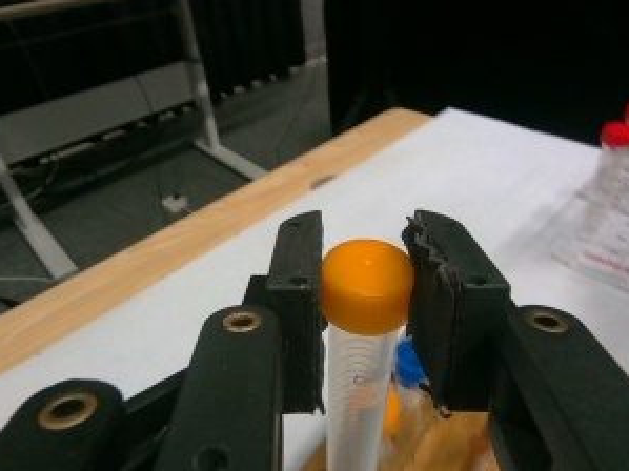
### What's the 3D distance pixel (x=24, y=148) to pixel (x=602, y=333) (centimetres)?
169.4

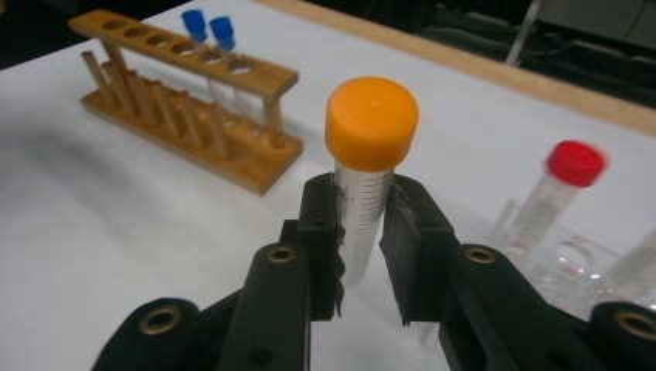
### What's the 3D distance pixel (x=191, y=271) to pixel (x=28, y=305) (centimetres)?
10.6

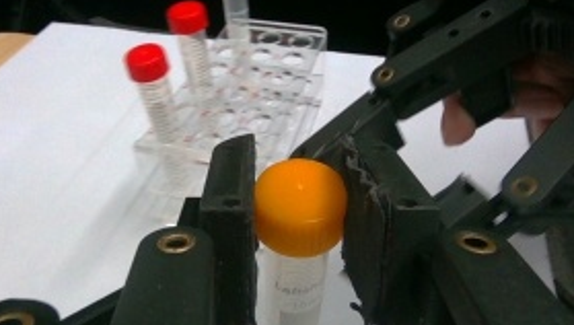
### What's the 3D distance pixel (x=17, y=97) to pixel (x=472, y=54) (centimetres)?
40.6

